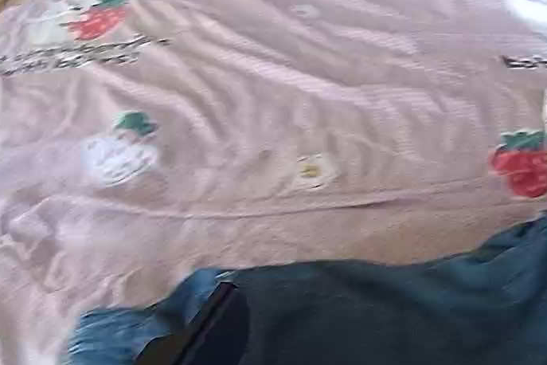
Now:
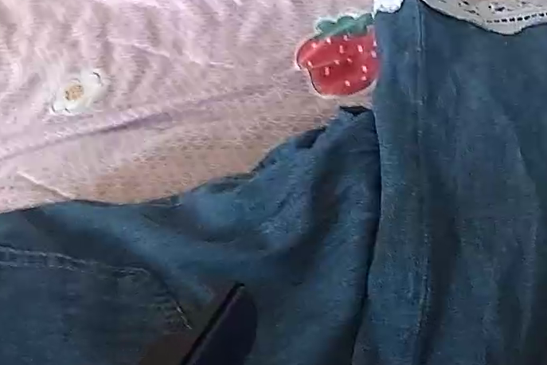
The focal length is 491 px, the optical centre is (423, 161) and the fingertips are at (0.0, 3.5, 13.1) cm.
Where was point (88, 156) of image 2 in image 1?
[337, 226]
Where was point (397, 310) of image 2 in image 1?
out of view
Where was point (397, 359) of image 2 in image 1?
out of view
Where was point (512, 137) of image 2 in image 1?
out of view
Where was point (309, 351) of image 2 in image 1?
out of view
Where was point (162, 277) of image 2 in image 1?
[432, 315]
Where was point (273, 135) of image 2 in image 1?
[488, 225]
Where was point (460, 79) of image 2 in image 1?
out of view
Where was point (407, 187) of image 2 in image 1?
out of view
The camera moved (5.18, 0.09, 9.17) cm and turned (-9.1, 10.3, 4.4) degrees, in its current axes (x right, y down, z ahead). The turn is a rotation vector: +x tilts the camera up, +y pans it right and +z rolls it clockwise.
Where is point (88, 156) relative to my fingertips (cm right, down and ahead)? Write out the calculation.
Same point in image 1: (337, 226)
Lens distortion: too large to triangulate
Depth ≈ 18.4 cm
Right of the camera ≈ -15.1 cm
Down from the camera ≈ -0.2 cm
From the fingertips = (right, down, depth) − fingertips = (-15.1, -0.2, 18.4) − (0.0, 3.5, 13.1) = (-15.1, -3.7, 5.3) cm
Between the fingers? no
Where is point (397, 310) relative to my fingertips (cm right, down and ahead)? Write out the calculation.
Same point in image 1: out of view, so can't triangulate
Depth ≈ 15.0 cm
Right of the camera = (x − centre x) × depth ÷ focal length = (397 − 423) × 15.0 ÷ 491 = -0.8 cm
Down from the camera = (y − centre y) × depth ÷ focal length = (310 − 161) × 15.0 ÷ 491 = 4.6 cm
From the fingertips = (right, down, depth) − fingertips = (-0.8, 4.6, 15.0) − (0.0, 3.5, 13.1) = (-0.8, 1.1, 1.9) cm
Between the fingers? no
